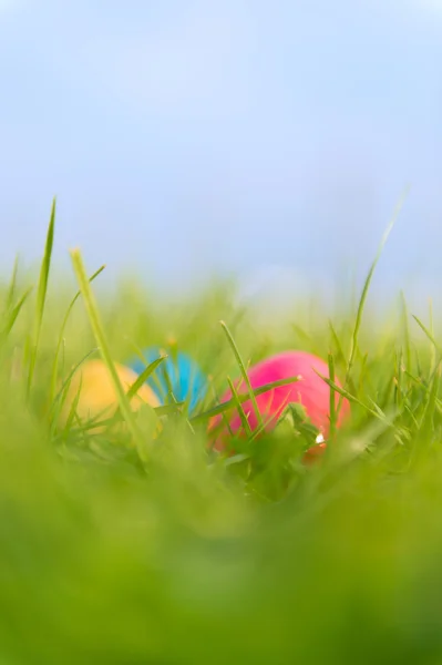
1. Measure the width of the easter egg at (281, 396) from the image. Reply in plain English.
I'd estimate 5.0 cm.
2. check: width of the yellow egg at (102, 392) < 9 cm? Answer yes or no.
yes
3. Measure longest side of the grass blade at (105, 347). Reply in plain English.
Looks like 7.5 cm.
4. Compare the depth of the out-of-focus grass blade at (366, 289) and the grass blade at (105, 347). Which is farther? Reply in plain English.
The out-of-focus grass blade is further.
